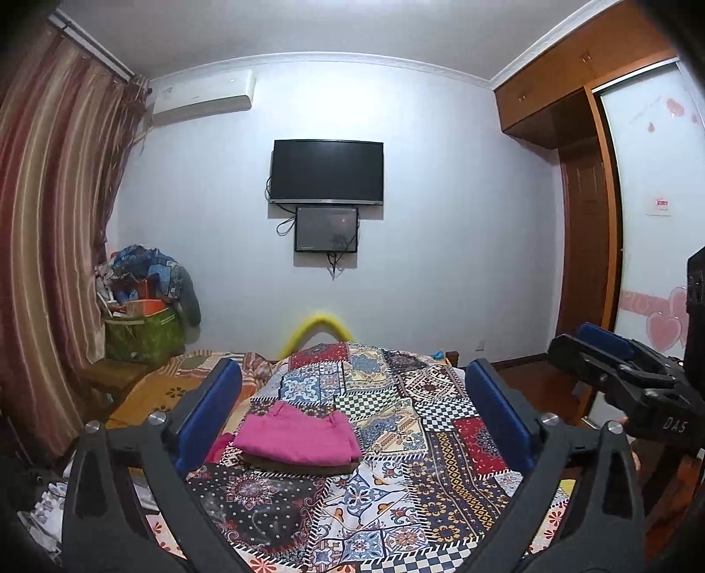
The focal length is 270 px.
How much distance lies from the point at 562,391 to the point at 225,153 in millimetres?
2983

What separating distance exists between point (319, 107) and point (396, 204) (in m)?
0.878

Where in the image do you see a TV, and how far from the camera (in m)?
(326, 172), 1.583 m

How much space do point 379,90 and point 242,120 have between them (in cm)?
99.7

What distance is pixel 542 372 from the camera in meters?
1.840

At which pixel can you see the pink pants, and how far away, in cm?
(300, 437), 51.3 cm

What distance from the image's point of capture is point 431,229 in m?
1.786

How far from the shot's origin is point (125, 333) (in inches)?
45.50

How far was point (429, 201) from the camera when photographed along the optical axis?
69.13 inches

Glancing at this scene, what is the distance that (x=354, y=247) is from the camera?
1672mm

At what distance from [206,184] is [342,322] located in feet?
4.383

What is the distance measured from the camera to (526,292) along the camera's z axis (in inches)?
77.61

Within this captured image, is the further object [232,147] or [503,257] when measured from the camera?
[503,257]

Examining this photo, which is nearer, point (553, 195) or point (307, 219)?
point (307, 219)

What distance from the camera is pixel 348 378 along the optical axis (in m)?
0.873

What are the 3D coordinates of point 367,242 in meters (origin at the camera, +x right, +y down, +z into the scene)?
(0.091, -0.274, 1.746)

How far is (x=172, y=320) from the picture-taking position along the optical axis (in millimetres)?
1456

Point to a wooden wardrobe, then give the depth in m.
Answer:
(586, 273), 1.588 m

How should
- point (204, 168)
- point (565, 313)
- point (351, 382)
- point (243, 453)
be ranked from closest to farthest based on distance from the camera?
1. point (243, 453)
2. point (351, 382)
3. point (204, 168)
4. point (565, 313)

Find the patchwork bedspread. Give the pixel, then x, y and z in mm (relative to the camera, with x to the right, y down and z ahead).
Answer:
(441, 445), at (196, 361, 506)

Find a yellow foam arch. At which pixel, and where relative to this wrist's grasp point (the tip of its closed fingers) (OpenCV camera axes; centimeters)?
(320, 329), offset (-22.2, 26.0, 163.8)

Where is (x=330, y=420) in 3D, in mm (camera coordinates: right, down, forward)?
(-56, 330, 599)
